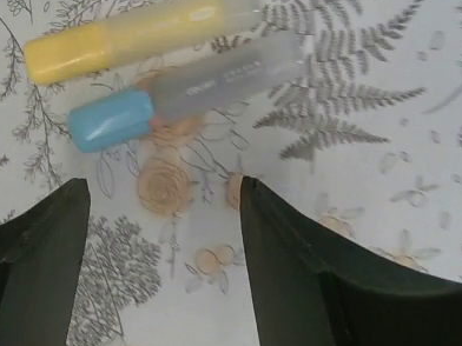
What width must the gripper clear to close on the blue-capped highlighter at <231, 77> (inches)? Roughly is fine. 1 inch.
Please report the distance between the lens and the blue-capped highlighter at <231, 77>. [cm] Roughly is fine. 23 centimetres.
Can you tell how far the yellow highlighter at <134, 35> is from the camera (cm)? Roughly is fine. 22 centimetres.
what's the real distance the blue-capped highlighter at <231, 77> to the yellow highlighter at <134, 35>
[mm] 51 millimetres.
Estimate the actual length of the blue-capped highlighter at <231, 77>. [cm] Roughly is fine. 12 centimetres.
